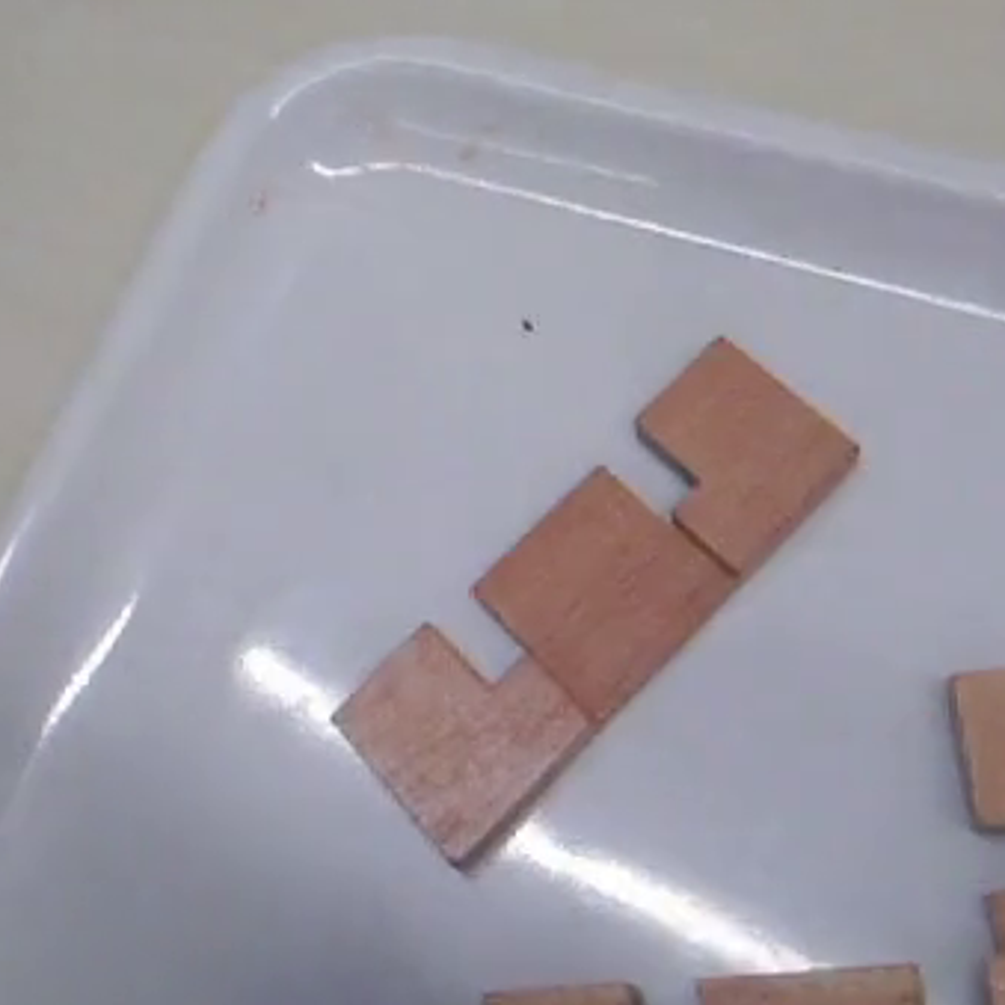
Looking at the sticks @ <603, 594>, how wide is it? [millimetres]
Roughly 27 mm.
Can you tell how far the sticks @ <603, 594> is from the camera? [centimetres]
Roughly 20.1 cm.
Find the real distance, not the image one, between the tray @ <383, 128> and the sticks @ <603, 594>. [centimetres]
Roughly 8.6 cm.
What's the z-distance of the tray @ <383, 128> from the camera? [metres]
Roughly 0.240 m.
